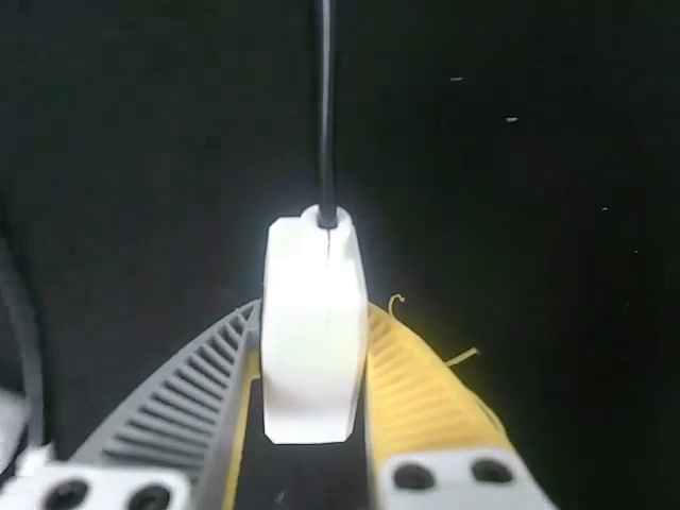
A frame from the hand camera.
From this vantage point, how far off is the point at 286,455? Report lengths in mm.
177
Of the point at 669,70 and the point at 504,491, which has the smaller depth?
point at 504,491
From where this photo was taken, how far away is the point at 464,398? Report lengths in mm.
92
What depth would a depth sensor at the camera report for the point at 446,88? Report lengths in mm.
151
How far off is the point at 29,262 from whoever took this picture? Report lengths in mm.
160
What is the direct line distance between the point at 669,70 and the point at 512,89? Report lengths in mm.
50
